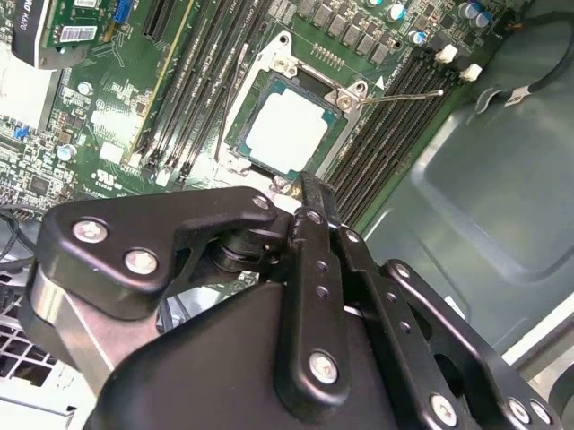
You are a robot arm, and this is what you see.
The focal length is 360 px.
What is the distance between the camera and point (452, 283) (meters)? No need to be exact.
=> 0.18 m
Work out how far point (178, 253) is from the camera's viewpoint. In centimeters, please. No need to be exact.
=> 10 cm
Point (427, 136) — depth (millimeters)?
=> 245 mm
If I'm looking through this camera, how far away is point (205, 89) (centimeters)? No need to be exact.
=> 22 cm
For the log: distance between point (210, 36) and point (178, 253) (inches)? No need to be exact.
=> 6 in
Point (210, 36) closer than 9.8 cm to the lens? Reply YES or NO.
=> NO
